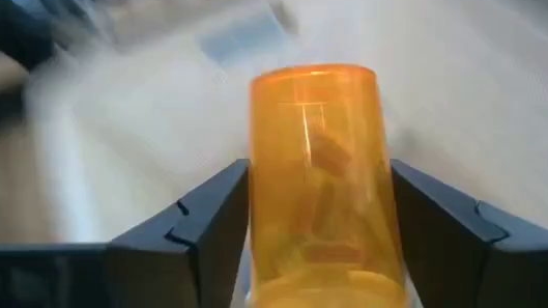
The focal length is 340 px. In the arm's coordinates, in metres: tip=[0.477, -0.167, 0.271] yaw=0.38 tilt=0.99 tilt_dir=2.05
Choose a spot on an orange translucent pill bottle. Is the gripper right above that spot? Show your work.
Orange translucent pill bottle: at (318, 142)
Going straight down, the gripper lands at: (326, 179)
Error right in the image ≈ 0.000 m
Error up in the image ≈ -0.001 m
Image right, in the arm's axes = (cos(yaw), sin(yaw)) = (cos(0.38), sin(0.38)) = (0.929, 0.371)
Image up, in the arm's axes = (-sin(yaw), cos(yaw)) = (-0.371, 0.929)
Move = error right × image right + error up × image up = 0.000 × (0.929, 0.371) + (-0.001) × (-0.371, 0.929) = (0.000, -0.001) m
Target = tip + move = (0.477, -0.167) + (0.000, -0.001) = (0.477, -0.168) m
Length of the move = √(0.000² + (-0.001)²) = 0.001 m
Lined up (within 0.02 m)? 0.001 < 0.02, so yes
